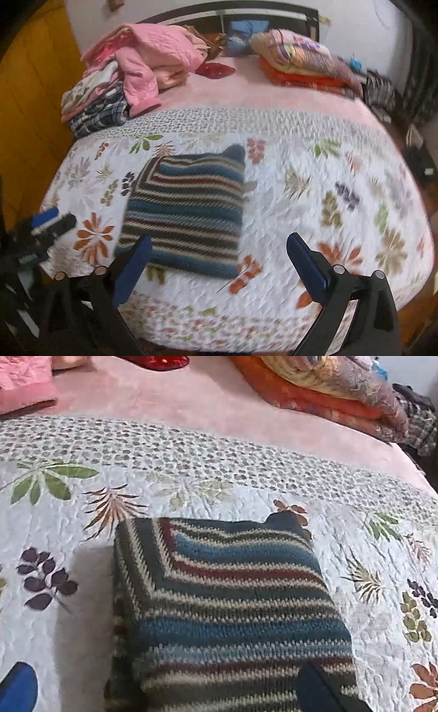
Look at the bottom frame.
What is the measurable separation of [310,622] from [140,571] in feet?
0.546

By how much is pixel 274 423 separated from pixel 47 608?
0.661m

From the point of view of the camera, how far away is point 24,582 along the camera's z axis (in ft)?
1.039

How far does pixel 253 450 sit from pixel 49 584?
1.513 ft

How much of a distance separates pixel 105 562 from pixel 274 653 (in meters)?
0.213

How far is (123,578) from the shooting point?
28.7 centimetres

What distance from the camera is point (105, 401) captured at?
643 mm

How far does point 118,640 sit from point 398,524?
0.607 metres

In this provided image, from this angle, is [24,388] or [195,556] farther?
[24,388]

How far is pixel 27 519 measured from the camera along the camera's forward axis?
1.241 ft

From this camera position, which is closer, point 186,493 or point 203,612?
point 203,612

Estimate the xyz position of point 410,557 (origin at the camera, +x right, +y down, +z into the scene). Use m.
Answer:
(0.373, 0.033, 0.575)

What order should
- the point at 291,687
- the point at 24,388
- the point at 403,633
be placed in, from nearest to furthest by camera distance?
1. the point at 291,687
2. the point at 403,633
3. the point at 24,388

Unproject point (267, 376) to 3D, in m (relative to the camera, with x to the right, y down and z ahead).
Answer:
(0.149, -0.442, 0.866)

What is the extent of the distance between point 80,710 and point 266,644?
0.178 meters

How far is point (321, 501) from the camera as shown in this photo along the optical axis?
591mm

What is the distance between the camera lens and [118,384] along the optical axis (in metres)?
0.720

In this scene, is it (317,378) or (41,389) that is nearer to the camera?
(41,389)

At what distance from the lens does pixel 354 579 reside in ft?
1.565

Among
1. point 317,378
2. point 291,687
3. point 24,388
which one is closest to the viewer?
point 291,687

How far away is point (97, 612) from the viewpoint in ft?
1.060

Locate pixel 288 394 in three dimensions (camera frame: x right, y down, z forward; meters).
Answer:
(0.200, -0.385, 0.863)

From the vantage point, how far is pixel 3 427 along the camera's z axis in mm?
488
